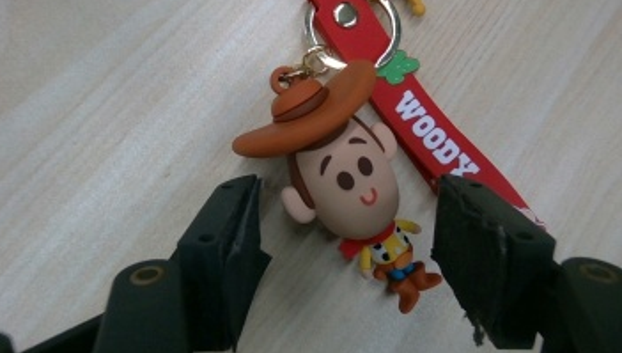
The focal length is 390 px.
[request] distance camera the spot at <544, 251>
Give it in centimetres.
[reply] 6
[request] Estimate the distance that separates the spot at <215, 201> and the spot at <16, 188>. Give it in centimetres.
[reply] 6
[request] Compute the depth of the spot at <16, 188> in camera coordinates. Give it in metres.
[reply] 0.11
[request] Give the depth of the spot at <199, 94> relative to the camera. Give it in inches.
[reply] 4
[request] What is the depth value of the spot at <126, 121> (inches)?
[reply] 4
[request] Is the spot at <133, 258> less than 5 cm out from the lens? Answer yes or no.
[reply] no
